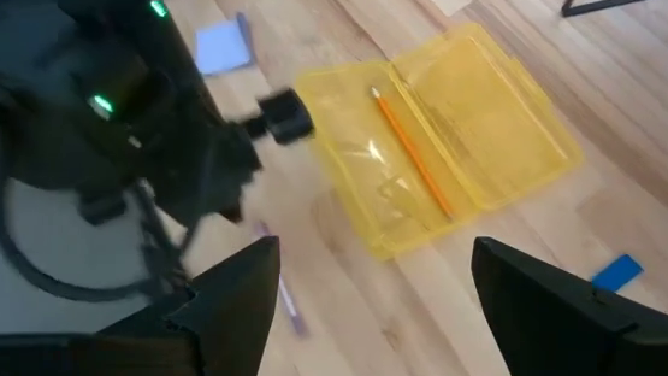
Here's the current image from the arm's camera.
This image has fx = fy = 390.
1. If some code reports x(the orange pencil near <412, 151>) > x(the small blue eraser near <618, 274>) for this photo, which way across the image, left or right, does its x-axis run?
left
2. To slide the orange pencil near <412, 151> away from the small blue eraser near <618, 274>, which way should I push it, left or right, from the camera's view?
left
